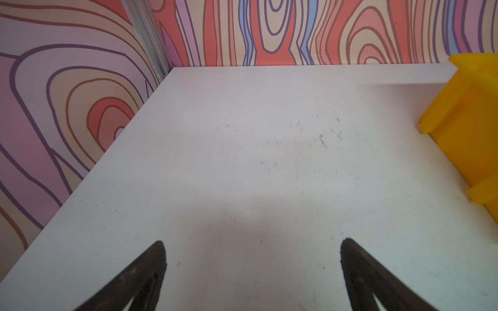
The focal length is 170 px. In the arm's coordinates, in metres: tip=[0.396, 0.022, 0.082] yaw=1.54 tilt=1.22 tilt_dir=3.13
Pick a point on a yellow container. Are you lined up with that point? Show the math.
Yellow container: at (455, 127)
Spot straight below the gripper: (254, 280)
Offset right in the image ≈ 0.226 m
Offset up in the image ≈ 0.119 m
Image right, in the arm's axes = (cos(yaw), sin(yaw)) = (cos(1.54), sin(1.54)) = (0.031, 1.000)
Image up, in the arm's axes = (-sin(yaw), cos(yaw)) = (-1.000, 0.031)
Move = offset right × image right + offset up × image up = 0.226 × (0.031, 1.000) + 0.119 × (-1.000, 0.031) = (-0.112, 0.230) m
Target = tip + move = (0.396, 0.022) + (-0.112, 0.230) = (0.284, 0.252) m
Length of the move = √((-0.112)² + 0.230²) = 0.256 m
Lined up (within 0.02 m)? 0.256 ≥ 0.02, so no
